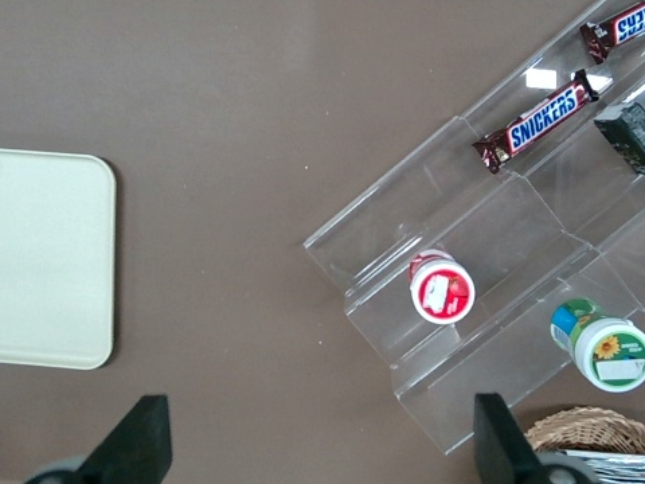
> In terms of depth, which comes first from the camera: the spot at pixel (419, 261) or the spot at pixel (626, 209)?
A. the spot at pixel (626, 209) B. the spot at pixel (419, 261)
B. the spot at pixel (419, 261)
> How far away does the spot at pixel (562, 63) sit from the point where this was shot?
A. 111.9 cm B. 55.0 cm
B. 55.0 cm
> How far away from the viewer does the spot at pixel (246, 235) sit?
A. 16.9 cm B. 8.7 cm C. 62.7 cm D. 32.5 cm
C. 62.7 cm
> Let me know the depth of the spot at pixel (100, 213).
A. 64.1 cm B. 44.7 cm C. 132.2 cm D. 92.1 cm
A. 64.1 cm
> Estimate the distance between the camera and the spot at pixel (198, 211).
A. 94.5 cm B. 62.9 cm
B. 62.9 cm
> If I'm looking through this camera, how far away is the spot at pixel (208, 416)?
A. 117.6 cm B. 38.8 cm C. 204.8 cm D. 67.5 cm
D. 67.5 cm
